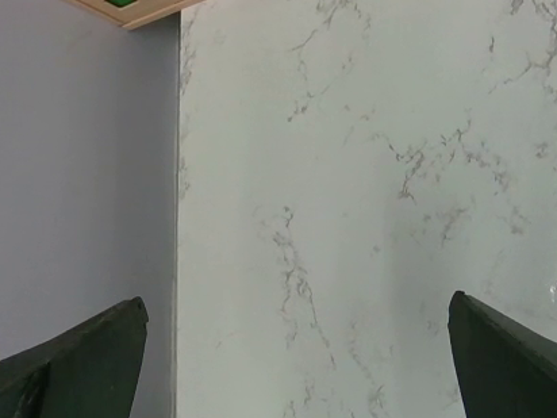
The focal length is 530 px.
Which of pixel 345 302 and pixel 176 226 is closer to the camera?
pixel 345 302

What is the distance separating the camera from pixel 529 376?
0.093m

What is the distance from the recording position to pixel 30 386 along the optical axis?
8.7 cm

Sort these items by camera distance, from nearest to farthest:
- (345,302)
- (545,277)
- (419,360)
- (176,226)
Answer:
1. (545,277)
2. (419,360)
3. (345,302)
4. (176,226)

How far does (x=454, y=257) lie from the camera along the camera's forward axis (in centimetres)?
23.8

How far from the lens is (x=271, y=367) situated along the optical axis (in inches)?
11.54

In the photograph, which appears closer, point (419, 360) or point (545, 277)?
point (545, 277)

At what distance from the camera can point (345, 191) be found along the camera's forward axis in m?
0.278

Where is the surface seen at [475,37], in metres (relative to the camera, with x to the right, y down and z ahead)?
(0.091, -0.079, 0.246)

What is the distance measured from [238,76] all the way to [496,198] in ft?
0.583

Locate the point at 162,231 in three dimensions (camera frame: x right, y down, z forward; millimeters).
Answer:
(-88, 18, 408)

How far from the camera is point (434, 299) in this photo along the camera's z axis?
0.241 meters

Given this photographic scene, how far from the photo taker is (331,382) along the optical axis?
0.268 m

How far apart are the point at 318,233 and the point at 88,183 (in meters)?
0.174

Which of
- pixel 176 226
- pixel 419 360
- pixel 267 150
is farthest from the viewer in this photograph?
pixel 176 226

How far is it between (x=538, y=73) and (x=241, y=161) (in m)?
0.169

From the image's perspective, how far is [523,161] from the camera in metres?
0.225

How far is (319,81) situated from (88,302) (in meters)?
0.208

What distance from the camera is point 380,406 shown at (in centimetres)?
25.1

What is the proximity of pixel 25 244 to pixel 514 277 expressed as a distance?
27.7cm

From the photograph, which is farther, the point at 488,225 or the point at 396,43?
the point at 396,43

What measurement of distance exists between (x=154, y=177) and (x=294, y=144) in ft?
0.491

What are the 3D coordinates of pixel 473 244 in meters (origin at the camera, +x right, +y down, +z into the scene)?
(0.088, 0.016, 0.234)
